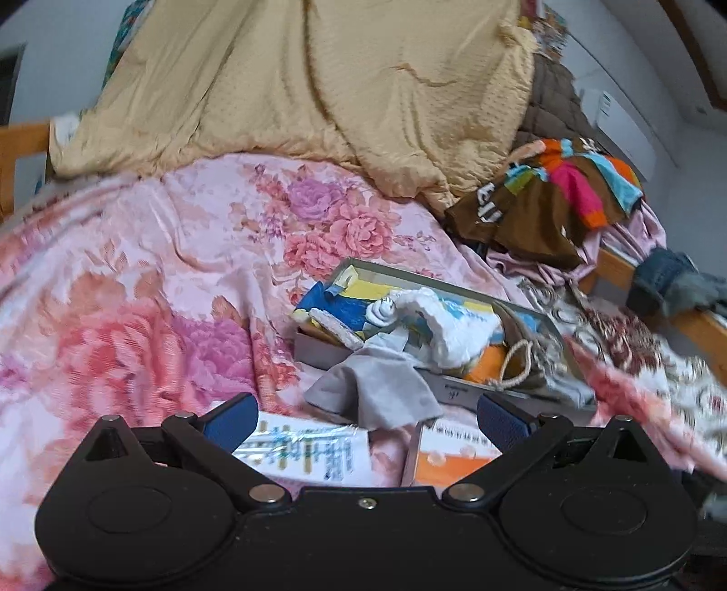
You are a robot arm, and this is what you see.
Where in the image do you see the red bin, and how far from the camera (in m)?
I'd need a view that shows the red bin, and this one doesn't.
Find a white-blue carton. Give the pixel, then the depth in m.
(x=309, y=455), 0.202 m
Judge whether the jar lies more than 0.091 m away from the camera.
There isn't a jar in this view.
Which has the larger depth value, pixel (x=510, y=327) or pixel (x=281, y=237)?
Pixel (x=281, y=237) sits farther back.
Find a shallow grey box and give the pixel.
(x=448, y=389)
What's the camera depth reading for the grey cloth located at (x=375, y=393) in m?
I'd say 0.243 m.
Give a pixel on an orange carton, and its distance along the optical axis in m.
(x=450, y=459), 0.229 m
